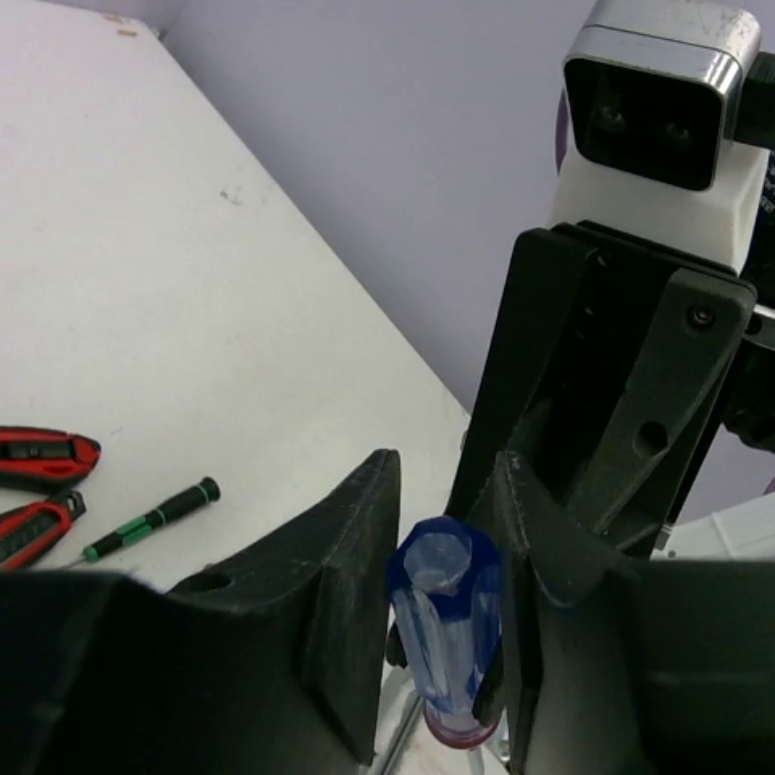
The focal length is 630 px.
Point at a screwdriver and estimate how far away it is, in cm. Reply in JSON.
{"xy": [201, 493], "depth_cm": 43.8}
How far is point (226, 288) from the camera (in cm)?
59.7
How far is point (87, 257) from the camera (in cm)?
49.7
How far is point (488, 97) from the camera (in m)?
0.70
